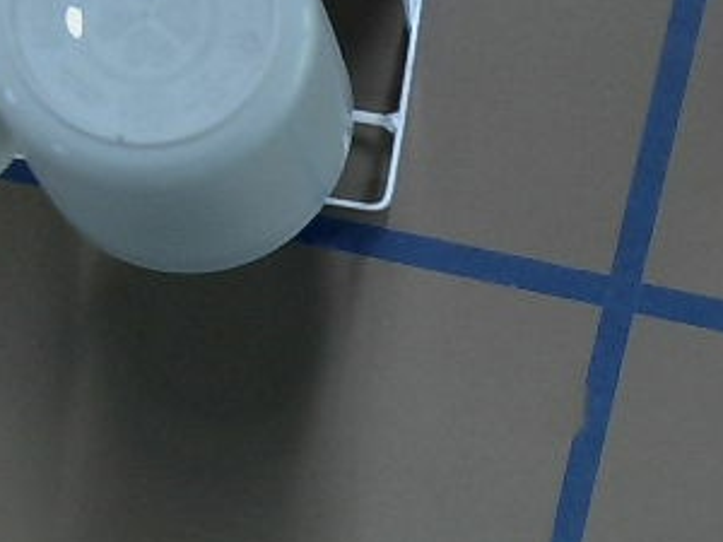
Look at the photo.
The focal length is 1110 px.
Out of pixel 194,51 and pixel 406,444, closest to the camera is pixel 194,51.
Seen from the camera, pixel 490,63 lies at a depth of 0.338 m.
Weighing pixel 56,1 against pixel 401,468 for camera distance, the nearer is pixel 56,1.
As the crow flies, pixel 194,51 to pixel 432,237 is 0.162 m.
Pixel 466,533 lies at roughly 0.344 m from the camera.
